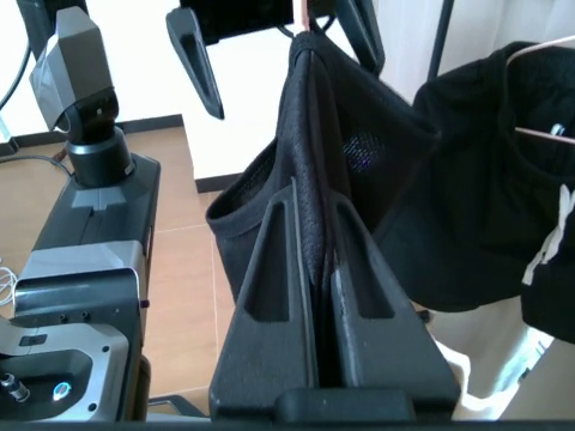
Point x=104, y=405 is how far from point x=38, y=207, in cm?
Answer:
Approx. 200.8 centimetres.
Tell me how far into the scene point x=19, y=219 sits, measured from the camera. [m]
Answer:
Approx. 1.927 metres.
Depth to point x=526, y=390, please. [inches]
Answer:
Approx. 35.5 inches.
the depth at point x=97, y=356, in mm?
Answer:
Approx. 391 millimetres.
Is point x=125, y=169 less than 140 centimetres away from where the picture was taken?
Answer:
Yes.
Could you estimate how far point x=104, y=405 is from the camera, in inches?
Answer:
Approx. 14.1 inches.
